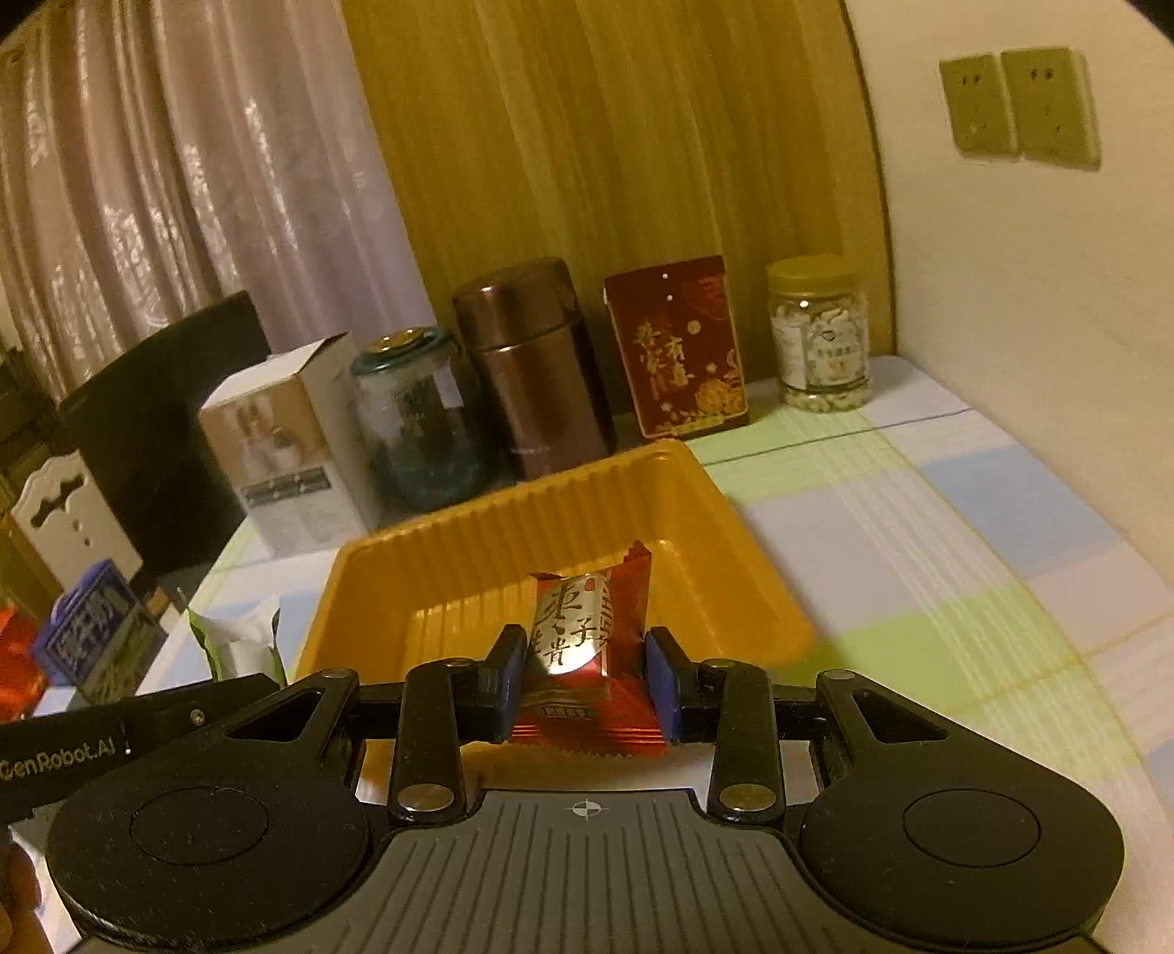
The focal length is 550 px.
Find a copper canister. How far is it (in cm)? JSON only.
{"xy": [519, 319], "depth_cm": 44.8}
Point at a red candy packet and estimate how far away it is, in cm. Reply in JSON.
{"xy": [585, 697], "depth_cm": 12.2}
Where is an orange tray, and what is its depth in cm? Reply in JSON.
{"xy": [430, 588], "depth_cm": 40.7}
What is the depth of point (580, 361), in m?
0.482
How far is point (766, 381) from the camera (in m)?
0.589
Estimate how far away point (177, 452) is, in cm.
66.7
